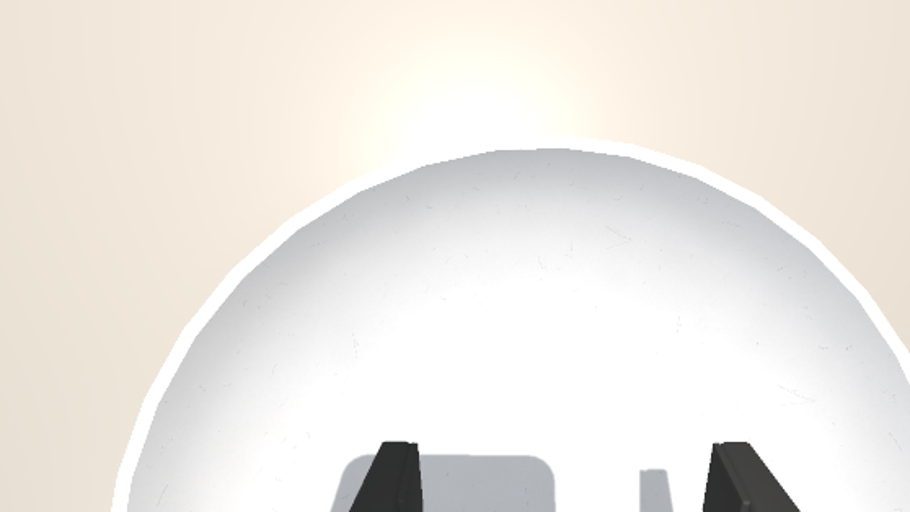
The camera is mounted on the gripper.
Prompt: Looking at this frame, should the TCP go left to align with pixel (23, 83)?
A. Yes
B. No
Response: A

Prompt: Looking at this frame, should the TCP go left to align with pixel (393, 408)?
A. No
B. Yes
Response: B

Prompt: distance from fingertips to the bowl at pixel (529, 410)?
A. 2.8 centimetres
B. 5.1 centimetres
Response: B

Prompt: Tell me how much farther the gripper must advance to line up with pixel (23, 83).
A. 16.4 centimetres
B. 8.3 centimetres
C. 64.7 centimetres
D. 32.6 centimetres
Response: B

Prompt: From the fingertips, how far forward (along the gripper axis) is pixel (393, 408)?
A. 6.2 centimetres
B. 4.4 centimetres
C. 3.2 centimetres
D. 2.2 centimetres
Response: B

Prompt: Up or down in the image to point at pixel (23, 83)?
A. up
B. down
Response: A

